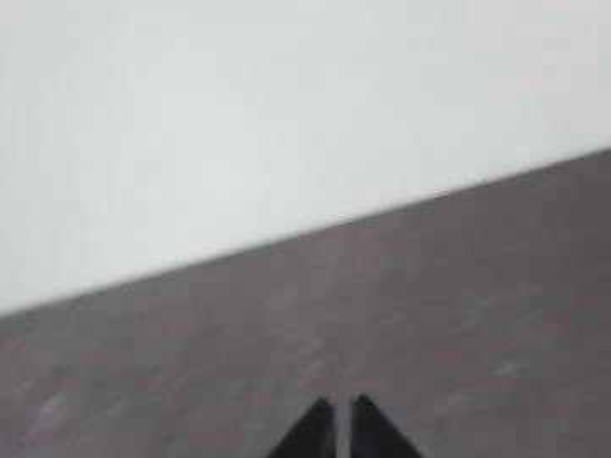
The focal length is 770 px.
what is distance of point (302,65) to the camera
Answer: Approximately 70.4 centimetres
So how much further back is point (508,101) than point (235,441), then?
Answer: Approximately 14.1 centimetres
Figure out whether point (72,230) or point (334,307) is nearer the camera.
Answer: Point (334,307)
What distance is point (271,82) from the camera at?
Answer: Approximately 71.6 centimetres
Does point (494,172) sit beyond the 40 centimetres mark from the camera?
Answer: Yes
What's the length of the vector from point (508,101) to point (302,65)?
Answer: Approximately 19.1 centimetres
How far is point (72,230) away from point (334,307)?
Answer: Approximately 33.3 centimetres
